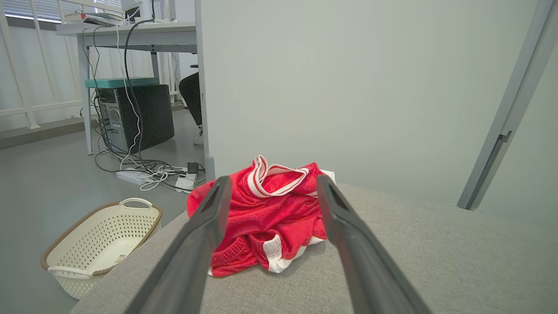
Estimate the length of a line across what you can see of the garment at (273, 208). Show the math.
True span ≈ 14.3 cm
Edges: (265, 268), (280, 165)
Span in the image = √((280 - 265)² + (268 - 165)²) = 104 px
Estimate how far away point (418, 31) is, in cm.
56.9
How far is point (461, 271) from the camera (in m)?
0.268
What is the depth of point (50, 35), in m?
1.778
